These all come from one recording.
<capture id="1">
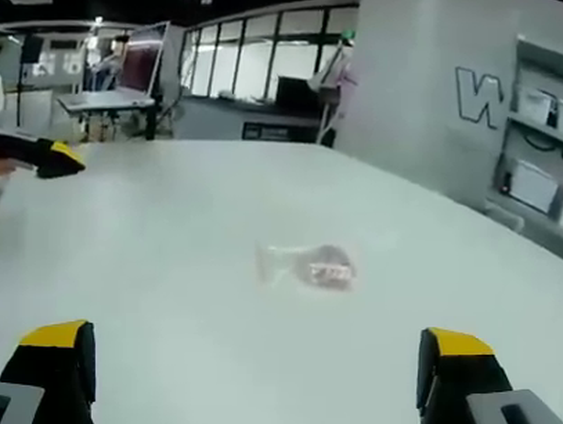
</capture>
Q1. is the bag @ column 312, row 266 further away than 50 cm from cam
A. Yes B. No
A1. B

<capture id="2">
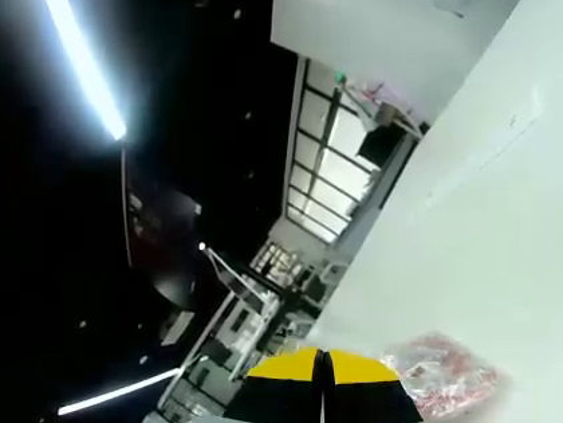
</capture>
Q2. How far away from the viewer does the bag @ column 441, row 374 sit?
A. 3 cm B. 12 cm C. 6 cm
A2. B

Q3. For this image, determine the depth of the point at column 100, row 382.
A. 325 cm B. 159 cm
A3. A

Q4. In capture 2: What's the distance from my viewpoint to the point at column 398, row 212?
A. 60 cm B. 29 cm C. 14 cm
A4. A

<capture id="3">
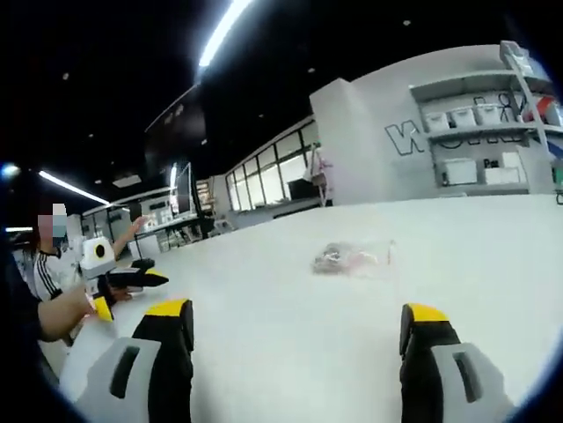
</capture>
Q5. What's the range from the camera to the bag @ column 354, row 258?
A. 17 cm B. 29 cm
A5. B

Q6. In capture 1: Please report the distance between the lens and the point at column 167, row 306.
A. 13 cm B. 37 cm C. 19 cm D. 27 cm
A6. D

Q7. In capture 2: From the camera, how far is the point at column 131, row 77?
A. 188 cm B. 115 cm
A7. A

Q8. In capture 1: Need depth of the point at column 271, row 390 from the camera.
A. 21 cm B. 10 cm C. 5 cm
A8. A

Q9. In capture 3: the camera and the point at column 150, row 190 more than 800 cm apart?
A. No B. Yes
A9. A

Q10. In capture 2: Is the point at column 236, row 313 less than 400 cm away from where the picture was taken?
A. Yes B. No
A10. B

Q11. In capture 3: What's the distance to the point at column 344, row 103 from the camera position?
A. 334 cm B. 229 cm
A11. B

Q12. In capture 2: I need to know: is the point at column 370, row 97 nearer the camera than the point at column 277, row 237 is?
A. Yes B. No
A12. A

